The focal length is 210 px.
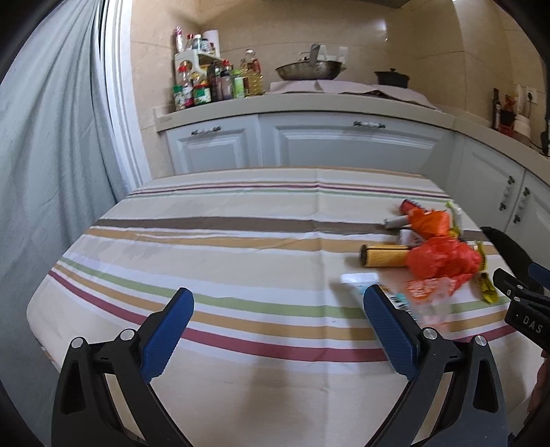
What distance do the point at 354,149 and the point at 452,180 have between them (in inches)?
18.89

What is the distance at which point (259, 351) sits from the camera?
0.476 ft

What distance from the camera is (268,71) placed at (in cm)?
89.8

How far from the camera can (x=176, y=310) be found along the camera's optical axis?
89mm

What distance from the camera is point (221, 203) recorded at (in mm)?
354

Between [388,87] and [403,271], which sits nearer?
[403,271]

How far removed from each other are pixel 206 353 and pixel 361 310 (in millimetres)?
138

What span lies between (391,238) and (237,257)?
0.196 metres

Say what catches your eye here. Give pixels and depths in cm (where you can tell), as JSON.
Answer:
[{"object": "counter", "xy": [309, 100], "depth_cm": 60.6}, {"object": "yellow tube", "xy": [384, 256], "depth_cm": 19.7}, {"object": "red bag", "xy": [443, 258], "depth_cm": 15.7}, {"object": "grey curtain", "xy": [51, 171]}]

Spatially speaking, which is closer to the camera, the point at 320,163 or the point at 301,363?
the point at 301,363

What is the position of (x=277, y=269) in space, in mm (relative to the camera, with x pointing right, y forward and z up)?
(0, 220, -40)

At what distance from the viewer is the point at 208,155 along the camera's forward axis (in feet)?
2.491

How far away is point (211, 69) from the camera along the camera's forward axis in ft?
2.090

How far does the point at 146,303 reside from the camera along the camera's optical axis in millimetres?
182

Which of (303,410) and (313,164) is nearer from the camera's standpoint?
(303,410)

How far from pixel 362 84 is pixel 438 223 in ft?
2.379

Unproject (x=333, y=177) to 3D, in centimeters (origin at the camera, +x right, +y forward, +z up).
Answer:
(11.7, 42.2, 11.2)

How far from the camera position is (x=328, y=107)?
0.615 metres
